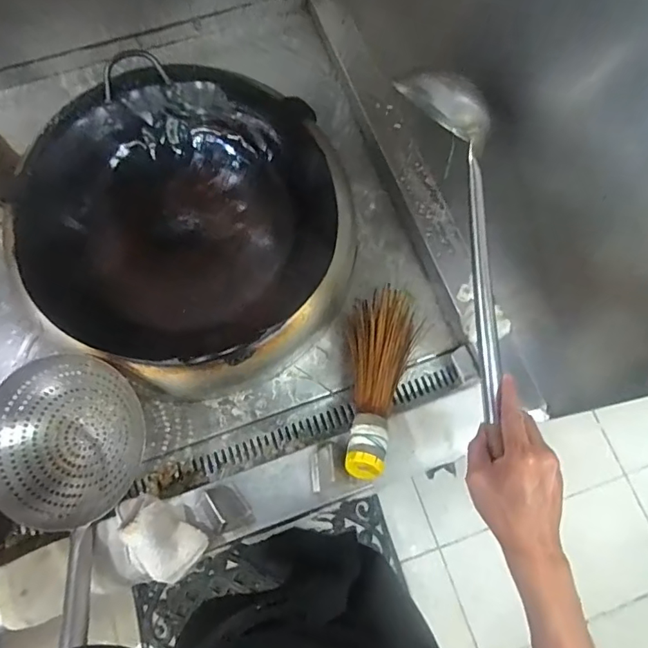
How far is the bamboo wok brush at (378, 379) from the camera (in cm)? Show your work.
Opposite edges: (383, 286), (378, 477)
Actual size across the line of sight: about 28.7 cm
Size in pixels = sqrt((383 - 378)^2 + (477 - 286)^2) = 191 px
Focal length: about 490 px
Distance from the camera = focal length * actual size / size in pixels = 490 * 28.7 / 191 = 73.6 cm
